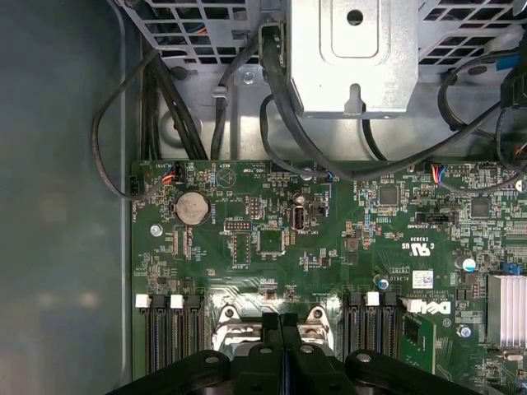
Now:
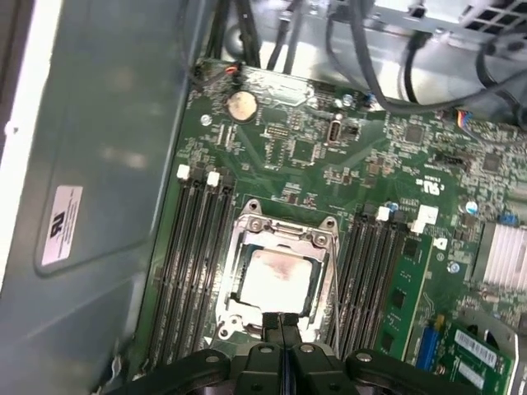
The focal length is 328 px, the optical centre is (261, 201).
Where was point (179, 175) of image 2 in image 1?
[138, 305]
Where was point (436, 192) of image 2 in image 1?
[427, 253]
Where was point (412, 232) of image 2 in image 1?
[410, 312]
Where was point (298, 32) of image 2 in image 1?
[237, 105]
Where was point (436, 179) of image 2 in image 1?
[424, 239]
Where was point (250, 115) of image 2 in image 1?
[203, 216]
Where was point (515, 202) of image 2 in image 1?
[516, 245]
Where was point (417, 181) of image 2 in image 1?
[404, 245]
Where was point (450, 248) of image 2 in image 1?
[456, 310]
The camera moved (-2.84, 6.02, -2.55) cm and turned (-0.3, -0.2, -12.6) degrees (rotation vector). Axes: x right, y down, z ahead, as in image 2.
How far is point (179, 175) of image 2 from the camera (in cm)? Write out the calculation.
Same point in image 1: (138, 305)
Lens distortion: small
With the camera's turn undone = (138, 305) rotated by (0.3, 0.2, 12.6) degrees = (120, 274)
Disparity in y = 274 - 175 = 99 px
Pixels from centre = 274 - 201 = 73 px
Depth = (focal length * move down - pixels from centre * move ahead) / disparity = (328 * 6.02 - 73 * (-2.55)) / 99 = (1974.56 - (-186.15)) / 99 = 2160.71 / 99 = 21.8 cm
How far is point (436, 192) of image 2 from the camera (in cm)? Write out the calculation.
Same point in image 1: (427, 253)
Lens distortion: small
With the camera's turn undone = (427, 253) rotated by (0.3, 0.2, 12.6) degrees = (413, 286)
Disparity in y = 286 - 192 = 94 px
Pixels from centre = 286 - 201 = 85 px
Depth = (focal length * move down - pixels from centre * move ahead) / disparity = (328 * 6.02 - 85 * (-2.55)) / 94 = (1974.56 - (-216.75)) / 94 = 2191.31 / 94 = 23.3 cm
